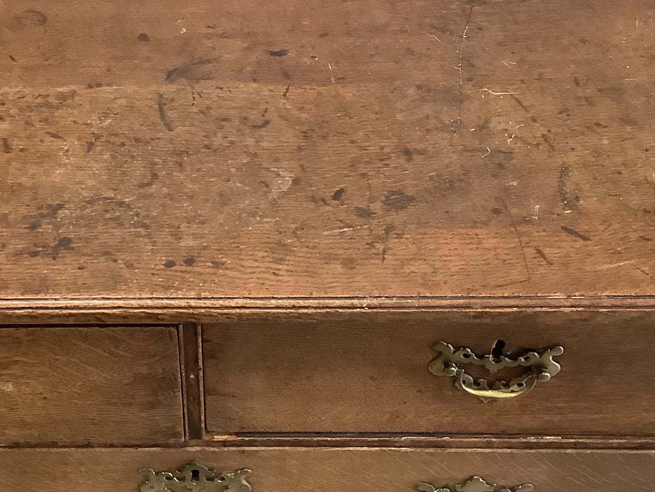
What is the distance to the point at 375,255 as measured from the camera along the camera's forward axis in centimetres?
96

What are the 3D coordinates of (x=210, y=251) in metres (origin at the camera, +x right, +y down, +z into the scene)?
(-0.11, 0.00, 0.96)

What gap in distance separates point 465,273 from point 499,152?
18cm

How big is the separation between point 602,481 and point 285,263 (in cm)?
44

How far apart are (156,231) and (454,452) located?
1.29ft

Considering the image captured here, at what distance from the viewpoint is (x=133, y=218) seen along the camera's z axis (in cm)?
98

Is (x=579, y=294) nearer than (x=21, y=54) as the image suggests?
Yes

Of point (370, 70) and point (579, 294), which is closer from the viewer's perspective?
point (579, 294)

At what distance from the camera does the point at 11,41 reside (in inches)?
45.6

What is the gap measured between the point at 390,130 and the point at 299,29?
0.67ft

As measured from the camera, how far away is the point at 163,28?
1.19 metres

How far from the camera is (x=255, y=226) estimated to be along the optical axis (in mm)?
983

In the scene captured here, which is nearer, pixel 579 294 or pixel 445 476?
pixel 579 294

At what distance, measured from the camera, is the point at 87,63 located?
45.0 inches

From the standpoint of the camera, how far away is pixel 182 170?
1.03 metres

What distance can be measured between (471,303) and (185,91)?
1.34ft

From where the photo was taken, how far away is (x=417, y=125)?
110 centimetres

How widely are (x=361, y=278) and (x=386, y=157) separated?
17 centimetres

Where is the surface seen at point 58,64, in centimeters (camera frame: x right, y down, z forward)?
(-31, -21, 114)

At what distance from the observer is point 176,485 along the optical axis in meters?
1.11

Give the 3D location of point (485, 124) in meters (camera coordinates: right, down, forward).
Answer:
(0.17, -0.13, 1.10)
